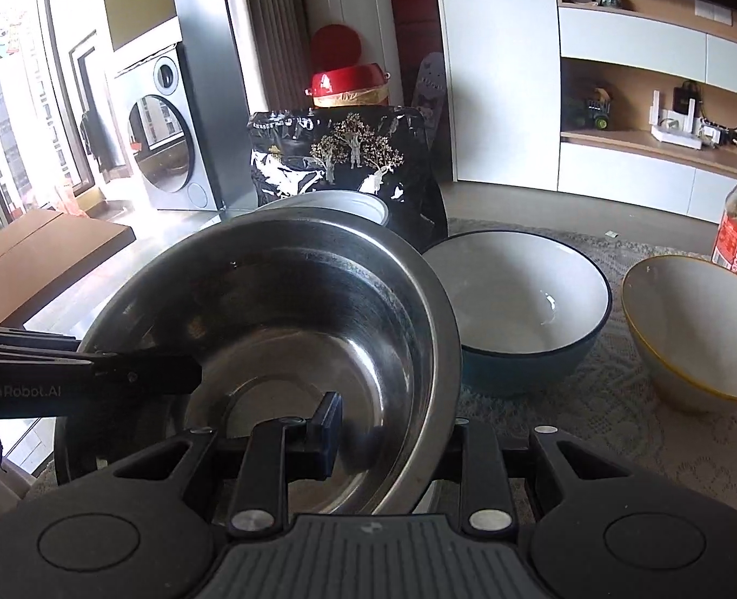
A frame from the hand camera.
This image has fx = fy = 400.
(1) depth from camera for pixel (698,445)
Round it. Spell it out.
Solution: Twenty centimetres.
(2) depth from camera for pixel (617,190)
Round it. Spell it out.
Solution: One hundred thirty-seven centimetres.
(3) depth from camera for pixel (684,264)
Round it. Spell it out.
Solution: Twenty-six centimetres.
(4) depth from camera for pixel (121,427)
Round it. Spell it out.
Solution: Fourteen centimetres.
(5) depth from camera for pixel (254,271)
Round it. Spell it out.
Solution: Eighteen centimetres.
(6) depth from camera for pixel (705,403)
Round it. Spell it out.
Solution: Seventeen centimetres.
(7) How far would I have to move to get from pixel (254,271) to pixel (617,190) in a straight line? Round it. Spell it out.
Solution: One hundred sixty-five centimetres.
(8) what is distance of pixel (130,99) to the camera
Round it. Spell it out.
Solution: One hundred sixty-four centimetres.
